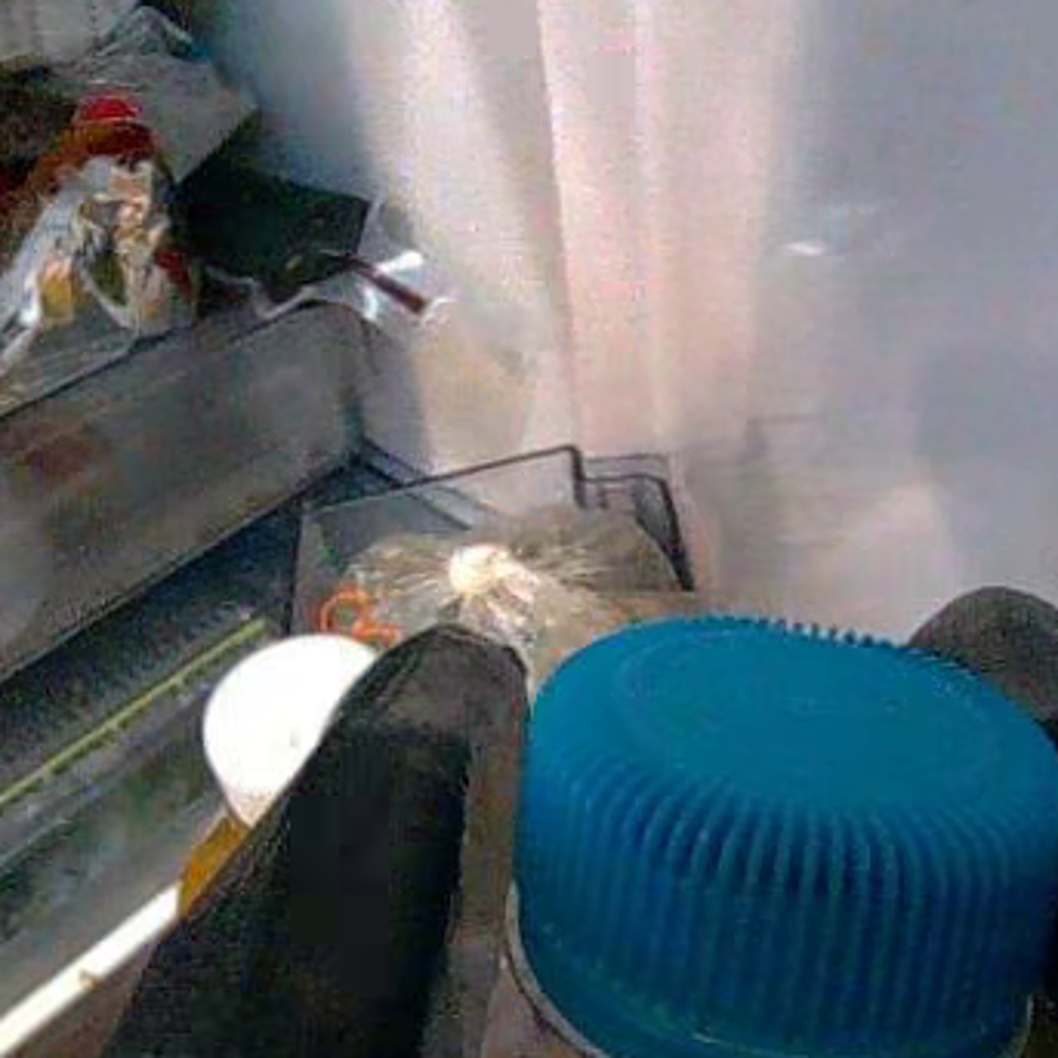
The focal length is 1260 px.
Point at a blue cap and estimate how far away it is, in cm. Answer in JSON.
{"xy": [791, 862], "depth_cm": 6.5}
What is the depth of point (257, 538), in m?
0.514
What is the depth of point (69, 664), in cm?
47.2
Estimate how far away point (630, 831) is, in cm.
6.9
